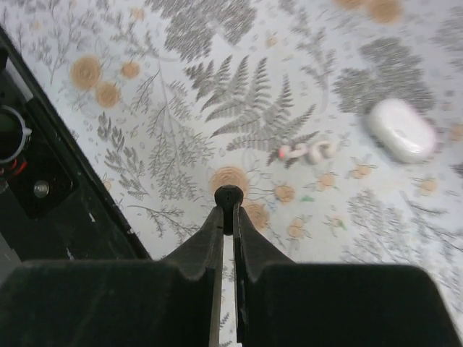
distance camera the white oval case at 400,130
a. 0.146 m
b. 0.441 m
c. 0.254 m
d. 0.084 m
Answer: c.
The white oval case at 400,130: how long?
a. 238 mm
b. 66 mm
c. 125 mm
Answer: b.
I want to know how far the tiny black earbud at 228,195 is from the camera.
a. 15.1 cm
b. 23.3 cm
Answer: a.
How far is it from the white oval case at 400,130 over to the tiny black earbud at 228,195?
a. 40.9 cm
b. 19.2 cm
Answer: b.
